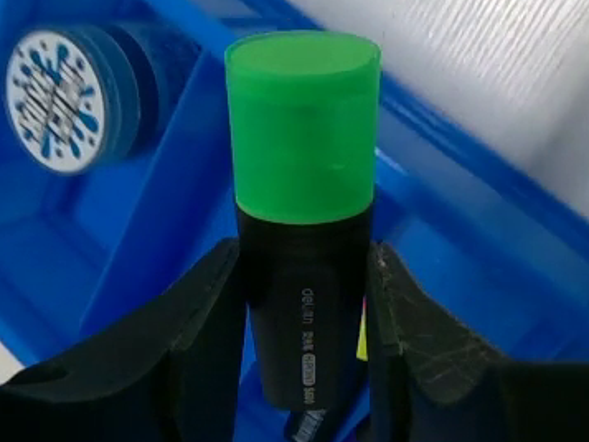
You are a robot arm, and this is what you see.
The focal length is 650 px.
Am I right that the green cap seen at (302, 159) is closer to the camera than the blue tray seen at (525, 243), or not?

Yes

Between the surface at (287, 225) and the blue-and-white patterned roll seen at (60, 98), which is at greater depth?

The blue-and-white patterned roll seen at (60, 98)

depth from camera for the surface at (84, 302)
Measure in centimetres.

~35 centimetres

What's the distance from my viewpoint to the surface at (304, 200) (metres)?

~0.12 metres

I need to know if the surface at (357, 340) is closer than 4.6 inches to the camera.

No

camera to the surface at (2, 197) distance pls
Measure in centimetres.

~34 centimetres

